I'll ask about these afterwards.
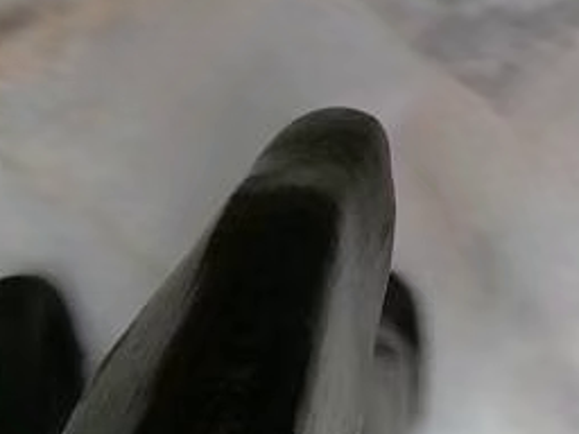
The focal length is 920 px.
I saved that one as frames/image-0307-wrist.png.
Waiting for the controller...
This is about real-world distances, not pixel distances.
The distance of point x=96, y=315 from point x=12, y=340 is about 5.3 cm.
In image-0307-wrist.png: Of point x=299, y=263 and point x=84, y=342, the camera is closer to point x=299, y=263.
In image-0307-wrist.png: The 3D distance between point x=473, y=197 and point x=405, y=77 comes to 9.3 cm.
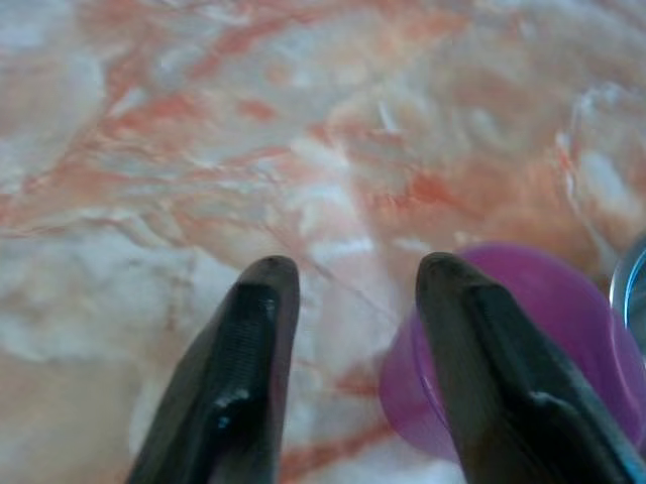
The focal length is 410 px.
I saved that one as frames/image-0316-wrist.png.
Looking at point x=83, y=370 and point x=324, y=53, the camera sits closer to point x=83, y=370.
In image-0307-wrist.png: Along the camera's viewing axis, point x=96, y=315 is 65.8 cm out.
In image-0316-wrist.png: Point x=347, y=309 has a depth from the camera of 21.0 cm.
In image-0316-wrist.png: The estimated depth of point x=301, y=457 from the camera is 17.5 cm.
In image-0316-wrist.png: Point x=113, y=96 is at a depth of 27.2 cm.
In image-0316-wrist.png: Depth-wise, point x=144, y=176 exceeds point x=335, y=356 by 4.4 cm.
